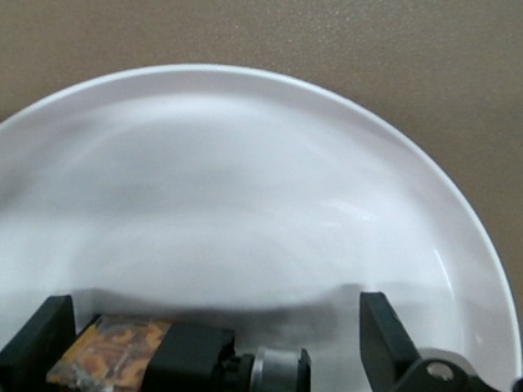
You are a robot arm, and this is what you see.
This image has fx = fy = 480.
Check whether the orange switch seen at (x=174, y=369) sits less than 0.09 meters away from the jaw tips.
yes
